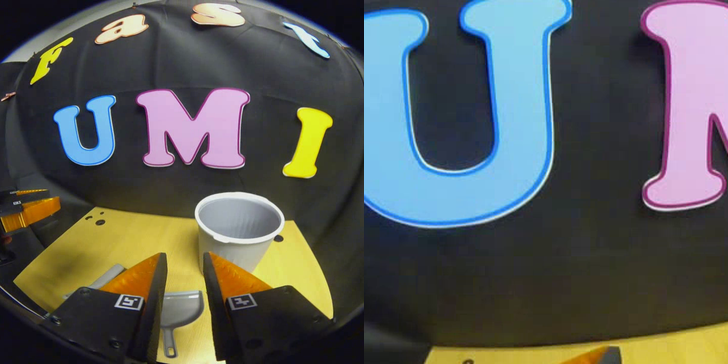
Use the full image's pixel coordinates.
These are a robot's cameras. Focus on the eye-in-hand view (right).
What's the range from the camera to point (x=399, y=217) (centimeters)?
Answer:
Maybe 45.1 centimeters.
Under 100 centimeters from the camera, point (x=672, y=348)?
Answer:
yep
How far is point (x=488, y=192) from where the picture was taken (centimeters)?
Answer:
I'd estimate 44.1 centimeters.
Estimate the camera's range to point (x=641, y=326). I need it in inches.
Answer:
21.6 inches.
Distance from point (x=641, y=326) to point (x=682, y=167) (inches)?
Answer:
Estimated: 11.8 inches.
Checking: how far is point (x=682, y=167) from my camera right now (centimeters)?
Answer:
Point (x=682, y=167) sits about 44.4 centimeters away.
